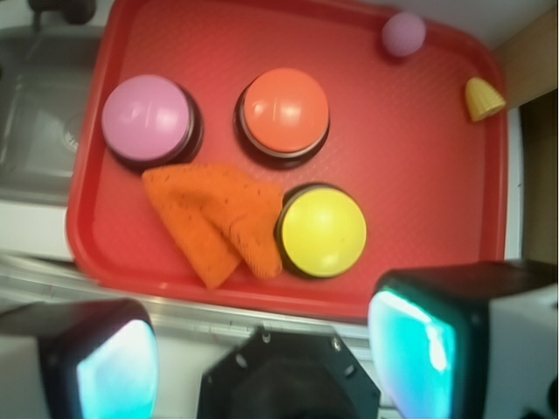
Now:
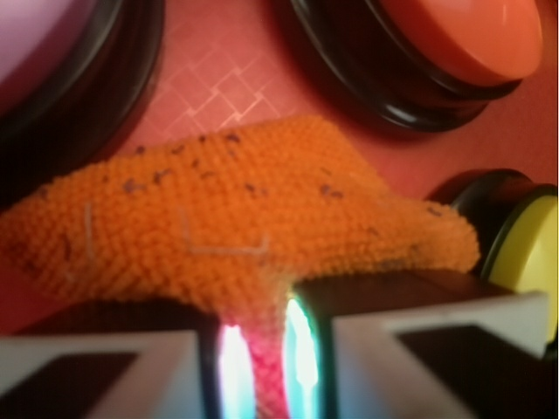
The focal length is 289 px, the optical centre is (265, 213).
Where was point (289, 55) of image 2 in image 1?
[240, 141]
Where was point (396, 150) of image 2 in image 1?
[278, 172]
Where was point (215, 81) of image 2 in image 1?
[217, 148]
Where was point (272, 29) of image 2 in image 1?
[236, 134]
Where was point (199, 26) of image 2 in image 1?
[215, 133]
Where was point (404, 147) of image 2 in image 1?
[281, 171]
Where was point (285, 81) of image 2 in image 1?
[238, 149]
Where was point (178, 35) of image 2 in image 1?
[209, 136]
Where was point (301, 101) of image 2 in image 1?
[242, 154]
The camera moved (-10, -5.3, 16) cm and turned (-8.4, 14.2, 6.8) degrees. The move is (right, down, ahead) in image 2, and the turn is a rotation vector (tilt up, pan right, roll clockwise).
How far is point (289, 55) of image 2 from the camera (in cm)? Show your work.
Same point in image 1: (240, 141)
Lens distortion: small
Corrected for the turn = (240, 141) rotated by (8.4, -14.2, -6.8) degrees = (149, 96)
Parallax in x = 149 - 289 = -140 px
Pixels from centre = 149 - 265 = -116 px
Depth = (focal length · move right - pixels from centre · move ahead) / parallax = (289 · (-10) - (-116) · 16) / (-140) = (-2890 - (-1856)) / (-140) = -1034 / (-140) = 7.4 cm
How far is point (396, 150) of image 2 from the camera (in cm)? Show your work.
Same point in image 1: (278, 172)
Lens distortion: small
Corrected for the turn = (278, 172) rotated by (8.4, -14.2, -6.8) degrees = (197, 129)
Parallax in x = 197 - 396 = -199 px
Pixels from centre = 197 - 265 = -68 px
Depth = (focal length · move right - pixels from centre · move ahead) / parallax = (289 · (-10) - (-68) · 16) / (-199) = (-2890 - (-1088)) / (-199) = -1802 / (-199) = 9.1 cm
